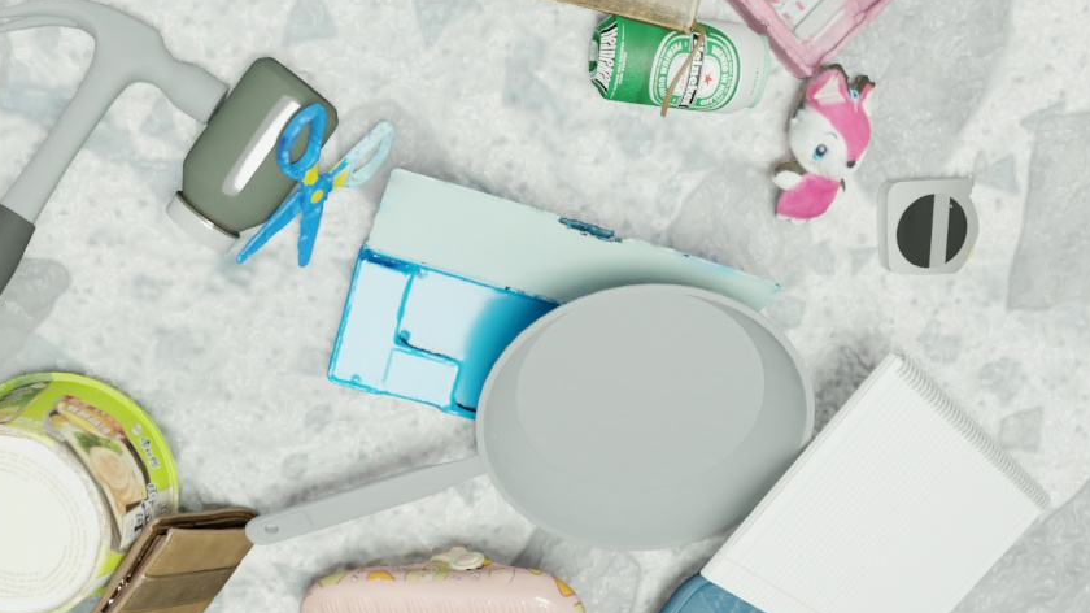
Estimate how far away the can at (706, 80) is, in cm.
71.3
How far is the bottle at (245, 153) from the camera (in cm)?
69.7
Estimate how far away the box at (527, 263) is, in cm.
74.3
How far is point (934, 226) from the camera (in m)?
0.77
